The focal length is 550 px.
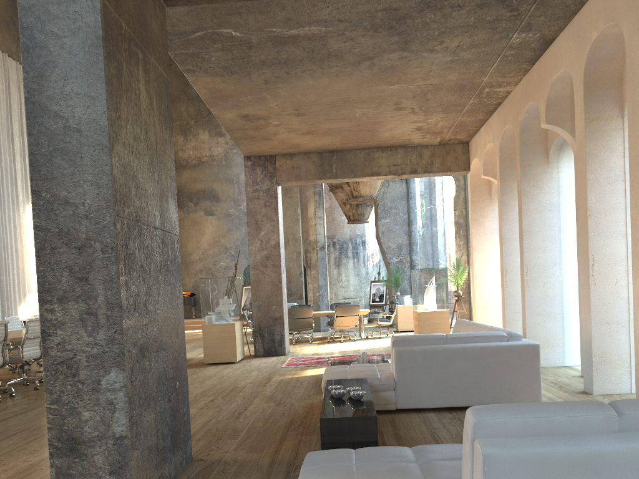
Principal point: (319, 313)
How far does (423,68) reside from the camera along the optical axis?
6.71 m

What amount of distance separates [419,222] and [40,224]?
2129 inches

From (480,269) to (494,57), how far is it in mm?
4627

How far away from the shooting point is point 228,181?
2413 centimetres

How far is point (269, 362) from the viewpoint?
963 centimetres

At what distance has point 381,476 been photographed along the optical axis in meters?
2.36

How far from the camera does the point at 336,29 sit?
220 inches

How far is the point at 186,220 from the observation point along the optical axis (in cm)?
2425

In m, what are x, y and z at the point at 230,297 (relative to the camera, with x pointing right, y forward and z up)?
(-8.82, 54.39, 1.57)

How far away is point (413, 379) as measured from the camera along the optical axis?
16.9 feet

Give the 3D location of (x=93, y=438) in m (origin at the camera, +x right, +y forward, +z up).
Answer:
(-1.19, 2.90, -0.66)

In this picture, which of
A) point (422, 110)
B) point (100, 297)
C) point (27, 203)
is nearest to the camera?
point (100, 297)

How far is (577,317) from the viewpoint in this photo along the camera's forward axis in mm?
29661

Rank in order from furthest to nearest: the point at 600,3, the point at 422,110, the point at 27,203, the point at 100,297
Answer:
the point at 27,203
the point at 422,110
the point at 600,3
the point at 100,297

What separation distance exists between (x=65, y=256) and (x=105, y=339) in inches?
19.1

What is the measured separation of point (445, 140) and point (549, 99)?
3654mm

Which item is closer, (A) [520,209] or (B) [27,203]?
(A) [520,209]

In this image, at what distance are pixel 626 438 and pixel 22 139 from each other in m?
19.0

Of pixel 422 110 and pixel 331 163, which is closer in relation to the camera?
pixel 422 110

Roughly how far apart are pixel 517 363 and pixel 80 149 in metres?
4.03

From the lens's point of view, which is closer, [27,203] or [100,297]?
[100,297]

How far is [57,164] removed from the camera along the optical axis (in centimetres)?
286

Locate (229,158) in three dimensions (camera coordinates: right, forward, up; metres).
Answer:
(-3.97, 24.12, 6.82)
